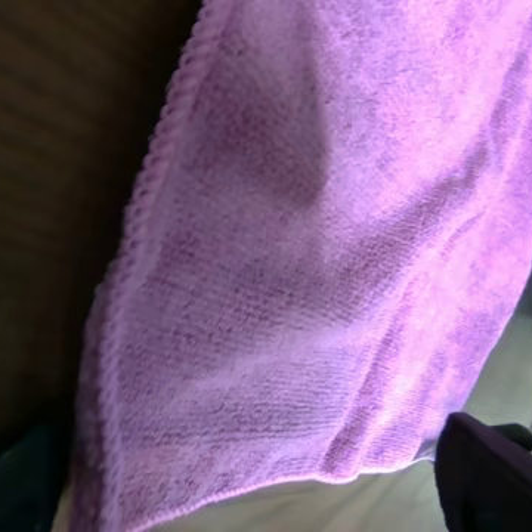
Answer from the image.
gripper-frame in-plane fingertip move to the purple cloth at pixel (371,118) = Right 3.7 centimeters, up 5.0 centimeters.
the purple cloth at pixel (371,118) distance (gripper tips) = 9.5 centimeters.
